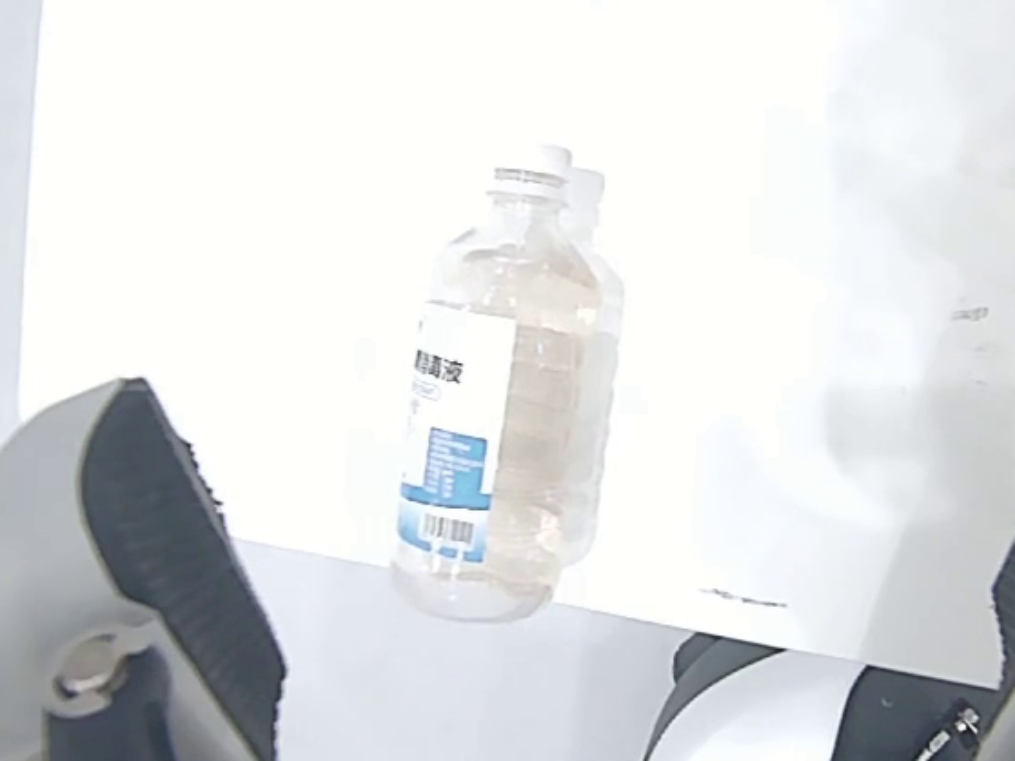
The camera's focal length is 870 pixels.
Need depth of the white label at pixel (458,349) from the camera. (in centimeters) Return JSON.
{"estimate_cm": 31.2}
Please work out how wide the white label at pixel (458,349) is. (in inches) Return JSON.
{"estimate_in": 1.4}
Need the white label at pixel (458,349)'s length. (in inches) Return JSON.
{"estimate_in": 3.5}
